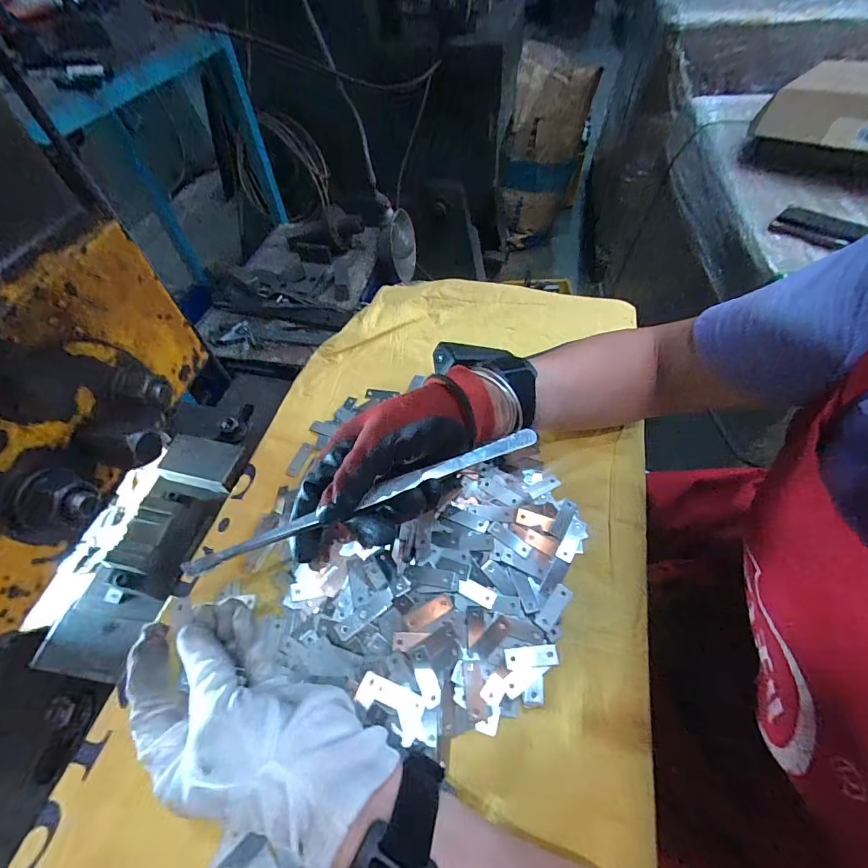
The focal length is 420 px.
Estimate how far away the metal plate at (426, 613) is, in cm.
29.2
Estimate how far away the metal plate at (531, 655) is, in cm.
27.8
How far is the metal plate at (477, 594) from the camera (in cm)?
30.0
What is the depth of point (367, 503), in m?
0.28
